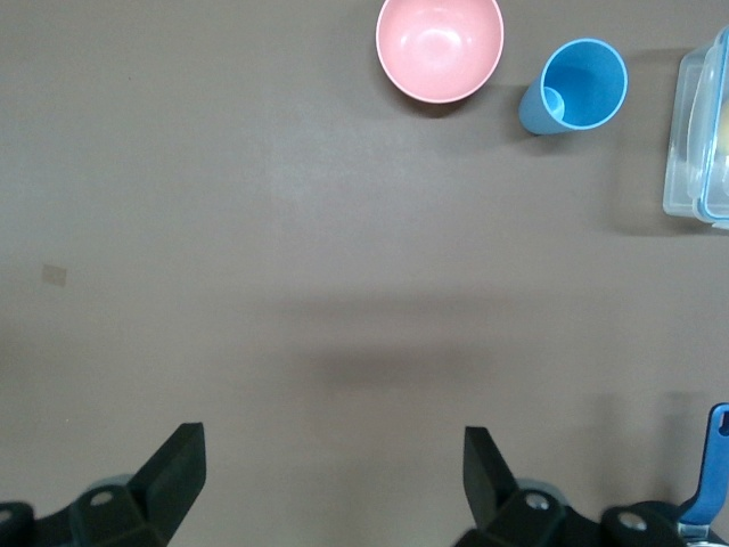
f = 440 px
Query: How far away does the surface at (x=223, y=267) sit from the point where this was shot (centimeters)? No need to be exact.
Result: 55 cm
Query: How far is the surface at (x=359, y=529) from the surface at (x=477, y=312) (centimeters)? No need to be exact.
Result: 34 cm
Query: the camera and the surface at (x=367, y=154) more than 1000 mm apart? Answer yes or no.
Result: No
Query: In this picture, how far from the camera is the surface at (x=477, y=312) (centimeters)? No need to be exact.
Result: 56 cm
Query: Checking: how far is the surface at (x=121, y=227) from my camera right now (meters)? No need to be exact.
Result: 0.55 m
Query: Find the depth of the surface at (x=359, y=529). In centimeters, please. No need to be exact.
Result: 60 cm
